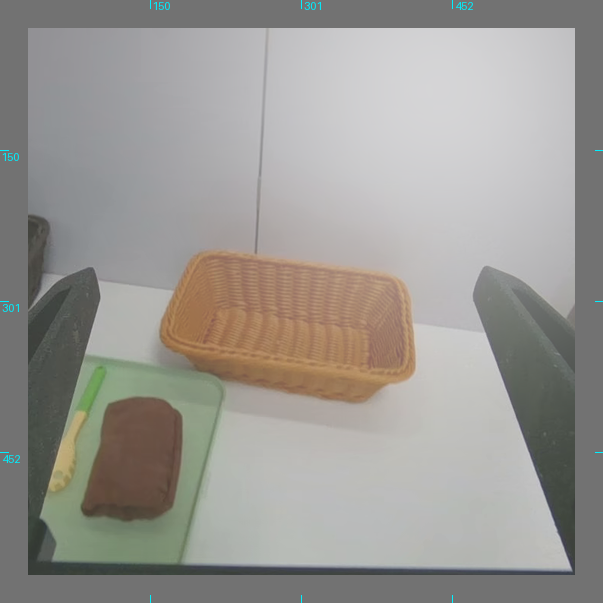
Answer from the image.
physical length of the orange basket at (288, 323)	12 in
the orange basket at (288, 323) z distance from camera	27 in
